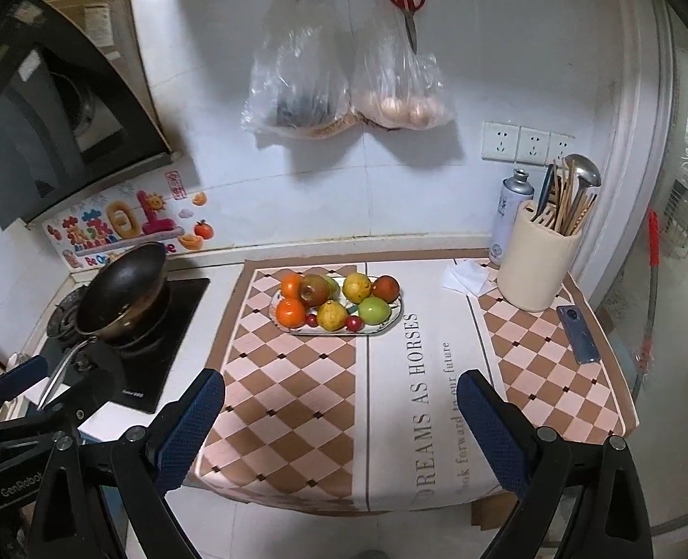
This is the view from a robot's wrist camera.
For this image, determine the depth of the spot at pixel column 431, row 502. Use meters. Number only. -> 0.358
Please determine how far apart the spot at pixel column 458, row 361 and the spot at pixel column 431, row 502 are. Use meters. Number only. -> 0.261
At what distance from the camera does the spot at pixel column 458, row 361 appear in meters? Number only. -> 0.490
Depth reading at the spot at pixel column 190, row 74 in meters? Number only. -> 0.428
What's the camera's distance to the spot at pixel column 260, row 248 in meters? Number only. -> 0.747
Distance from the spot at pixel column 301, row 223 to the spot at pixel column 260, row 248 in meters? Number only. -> 0.136
